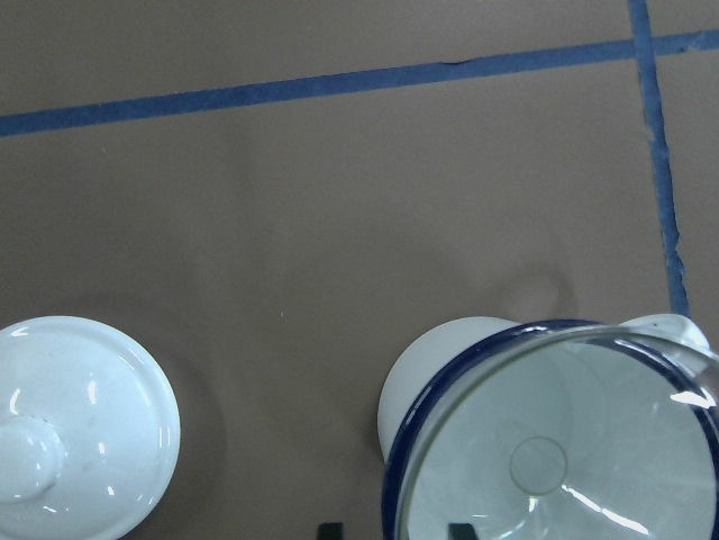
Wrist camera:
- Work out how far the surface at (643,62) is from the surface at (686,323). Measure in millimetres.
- 132 millimetres
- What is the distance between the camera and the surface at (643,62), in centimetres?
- 26.2 centimetres
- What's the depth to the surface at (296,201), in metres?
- 0.253 metres
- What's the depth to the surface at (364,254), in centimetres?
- 25.5 centimetres
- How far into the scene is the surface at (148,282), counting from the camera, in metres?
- 0.250 metres
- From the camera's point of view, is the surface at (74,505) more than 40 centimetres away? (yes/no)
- no
